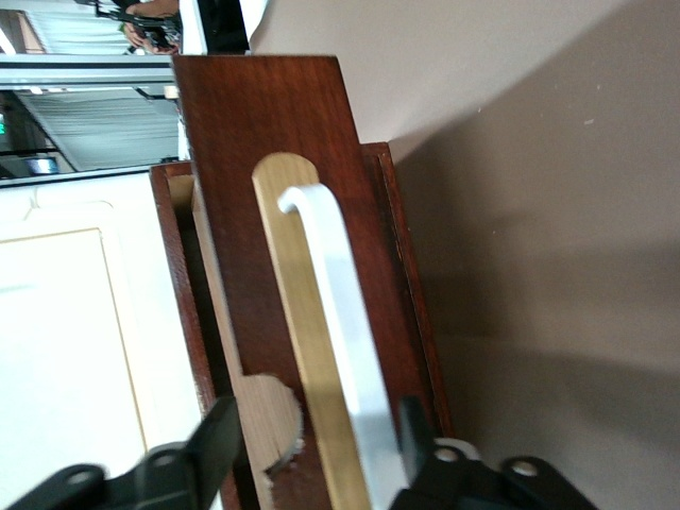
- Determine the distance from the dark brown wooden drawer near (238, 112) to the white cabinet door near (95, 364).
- The vector from the dark brown wooden drawer near (238, 112) to the white cabinet door near (95, 364) has a length of 21.9 cm.
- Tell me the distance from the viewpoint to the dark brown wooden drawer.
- The depth of the dark brown wooden drawer is 17.8 cm.
